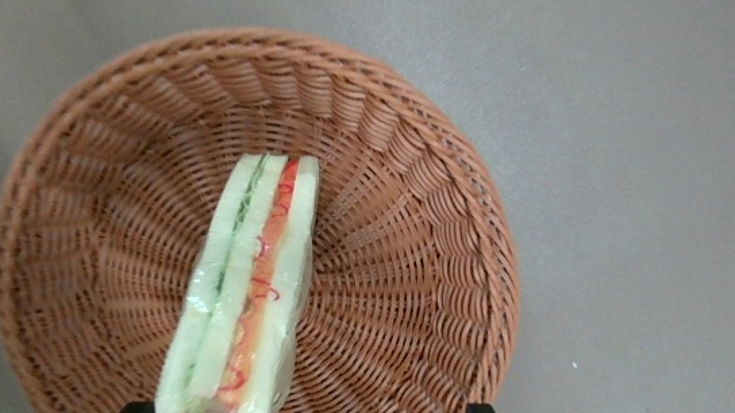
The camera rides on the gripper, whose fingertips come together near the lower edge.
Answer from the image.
Query: The basket at column 389, row 251: left or right of the hand?
Result: Right.
Query: How much farther forward along the approach axis is the sandwich at column 249, row 304 than the fingertips?
Result: About 0.082 m.
Query: What left-right shift would put the TCP in line with the sandwich at column 249, row 304?
Result: 0.036 m left.
Query: gripper pushed 0.3 m where it points... still short of the basket at column 389, row 251? (Y/N)
Result: N.
